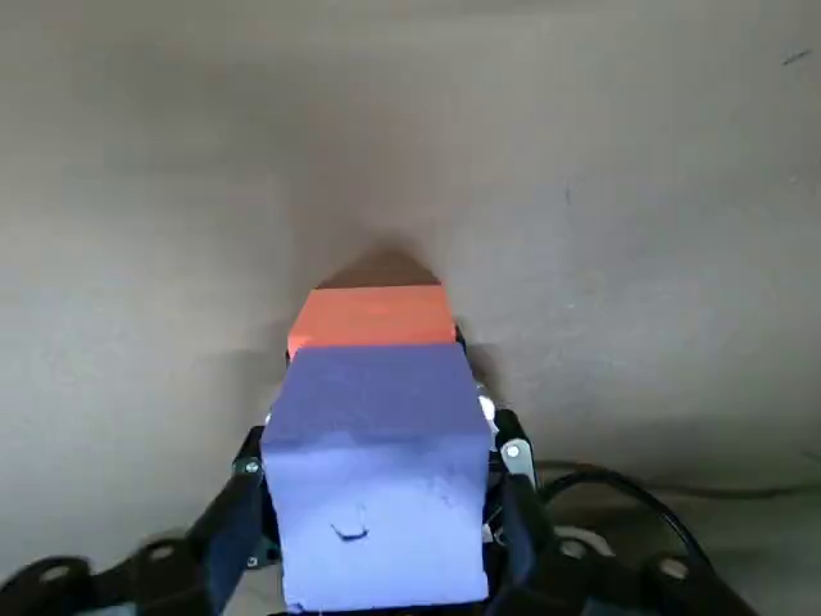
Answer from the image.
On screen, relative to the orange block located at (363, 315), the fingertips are lower.
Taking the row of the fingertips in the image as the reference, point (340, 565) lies below it.
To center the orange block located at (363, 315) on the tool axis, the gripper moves 1.1 centimeters left and 4.7 centimeters up.
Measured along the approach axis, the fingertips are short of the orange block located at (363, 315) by 5.0 centimeters.
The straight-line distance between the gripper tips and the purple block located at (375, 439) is 4.1 centimeters.
